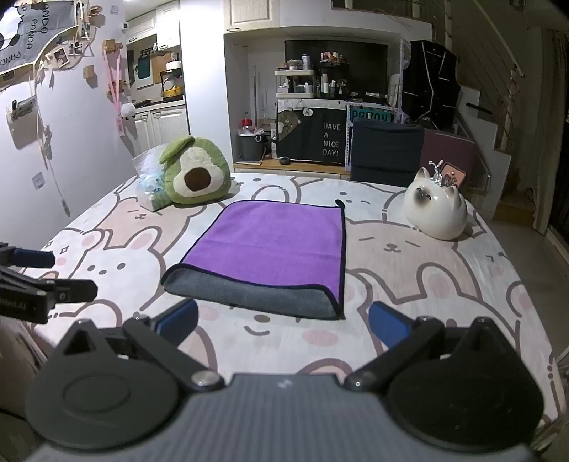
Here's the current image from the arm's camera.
- From the camera, how far is the spot at pixel (278, 323)? In centimetres, please.
= 36.5
- For the spot at pixel (328, 16) and the spot at pixel (188, 33), whose distance to the camera is larger?
= spot at pixel (188, 33)
- Based on this photo, what's the distance between the spot at pixel (307, 107) and the spot at pixel (326, 336)? In centimetres, please.
= 211.7
- How much is the distance from the spot at pixel (148, 155) to the spot at pixel (278, 323)? In centimetres, please.
= 57.0
- Check: the spot at pixel (148, 155) nearer than 30 cm to camera? True or false?
= False.
- Looking at this photo, would you say the spot at pixel (307, 107) is nearer to the camera than the spot at pixel (326, 336)? True or false?
= False.
- Tell me how far into the scene the spot at pixel (168, 207) sits, measured from the camera. In centimetres, please.
= 66.7
- Determine the distance from the spot at pixel (188, 33) to the spot at pixel (328, 16). In centimetres, please.
= 120.5
